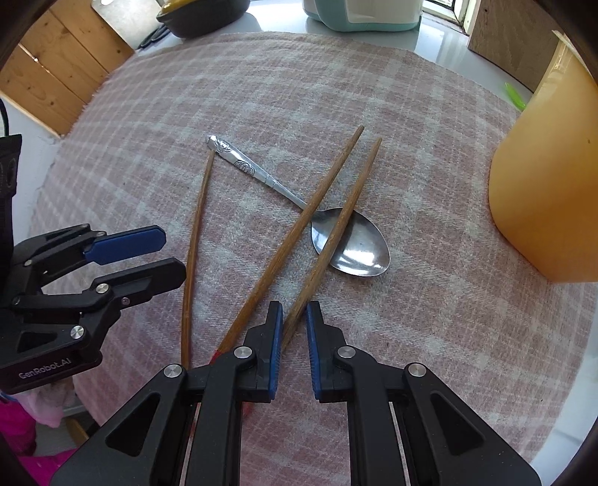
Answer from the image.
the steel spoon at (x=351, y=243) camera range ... 127 millimetres
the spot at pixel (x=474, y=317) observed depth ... 110 millimetres
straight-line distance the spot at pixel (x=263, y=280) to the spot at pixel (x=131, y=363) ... 144 millimetres
